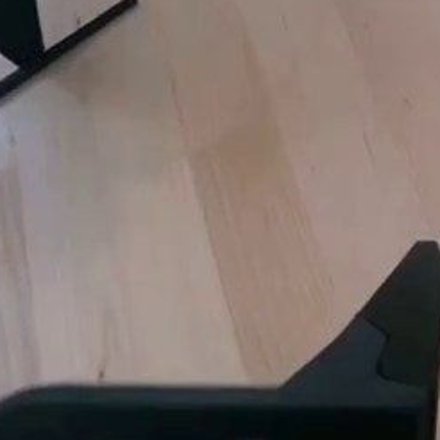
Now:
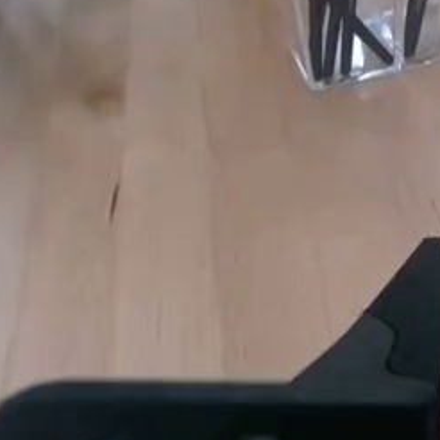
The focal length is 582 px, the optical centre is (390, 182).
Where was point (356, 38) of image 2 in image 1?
out of view
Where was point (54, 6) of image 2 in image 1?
out of view
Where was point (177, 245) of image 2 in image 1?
out of view
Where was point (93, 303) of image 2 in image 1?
[228, 24]
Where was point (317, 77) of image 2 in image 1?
out of view
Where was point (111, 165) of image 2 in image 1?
out of view
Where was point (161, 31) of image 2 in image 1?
out of view
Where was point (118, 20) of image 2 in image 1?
out of view
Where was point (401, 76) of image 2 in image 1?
out of view
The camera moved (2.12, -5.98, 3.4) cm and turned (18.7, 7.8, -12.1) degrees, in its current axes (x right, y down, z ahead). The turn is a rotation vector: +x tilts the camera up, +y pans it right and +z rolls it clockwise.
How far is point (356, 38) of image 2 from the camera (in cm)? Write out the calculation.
In image 1: out of view, so can't triangulate
Estimated depth ≈ 35.2 cm
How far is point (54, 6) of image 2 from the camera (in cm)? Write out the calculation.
In image 1: out of view, so can't triangulate
Estimated depth ≈ 42.4 cm
